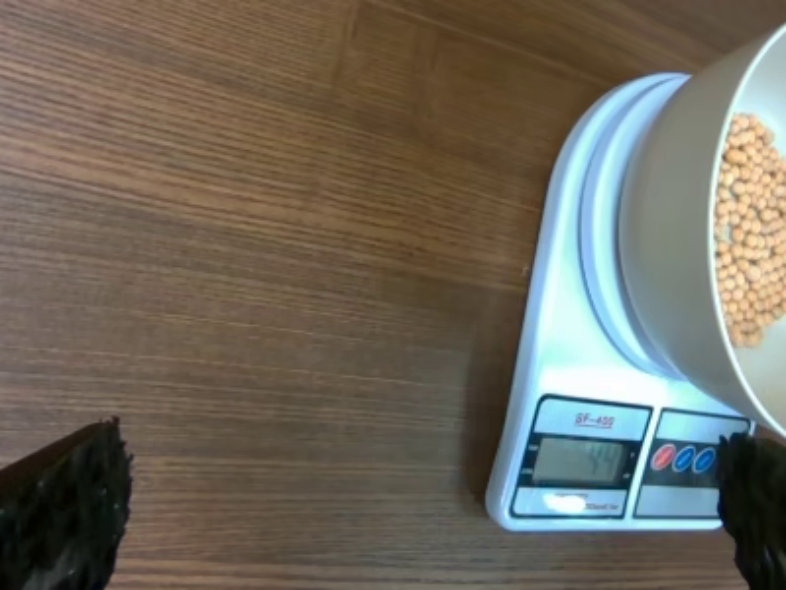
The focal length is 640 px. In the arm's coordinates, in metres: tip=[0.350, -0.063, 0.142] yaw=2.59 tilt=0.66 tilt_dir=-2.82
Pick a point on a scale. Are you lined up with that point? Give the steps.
Scale: pixel (606, 459)
Where the gripper would land, going straight down: (250, 342)
Offset right in the image ≈ 0.155 m
Offset up in the image ≈ -0.059 m
Image right, in the arm's axes = (cos(yaw), sin(yaw)) = (cos(2.59), sin(2.59)) = (-0.852, 0.524)
Image up, in the arm's axes = (-sin(yaw), cos(yaw)) = (-0.524, -0.852)
Move = offset right × image right + offset up × image up = 0.155 × (-0.852, 0.524) + (-0.059) × (-0.524, -0.852) = (-0.101, 0.131) m
Goal = tip + move = (0.350, -0.063) + (-0.101, 0.131) = (0.249, 0.068) m
Distance to move = √((-0.101)² + 0.131²) = 0.165 m
Lined up (within 0.02 m)? 0.165 ≥ 0.02, so no
